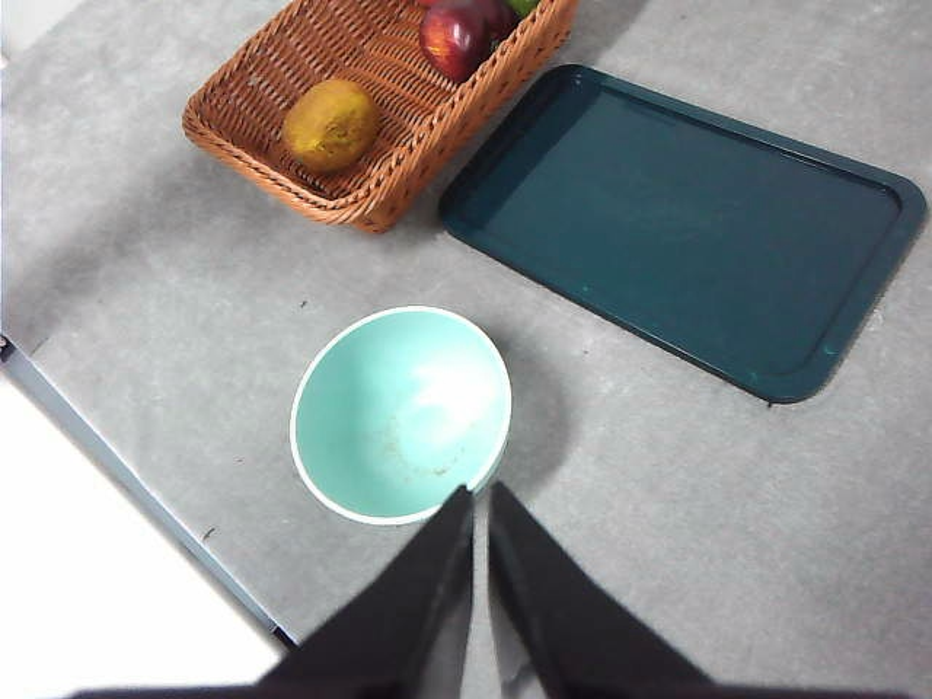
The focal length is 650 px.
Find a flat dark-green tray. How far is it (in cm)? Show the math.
Position in the image: (683, 226)
Endpoints: (504, 119), (873, 309)
Size in the image = sqrt((873 - 504)^2 + (309 - 119)^2) = 415 px
True size ≈ 27.1 cm
Depth = focal length * true size / size in the image = 650 * 27.1 / 415 = 42.4 cm
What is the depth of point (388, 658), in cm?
7.0
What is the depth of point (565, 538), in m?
0.349
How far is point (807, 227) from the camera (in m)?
0.392
